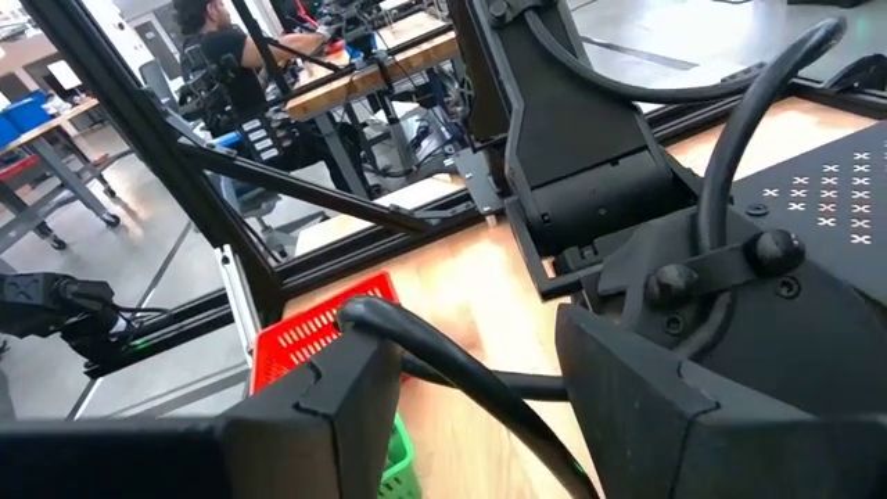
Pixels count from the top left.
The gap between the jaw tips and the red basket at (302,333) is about 406 millimeters.
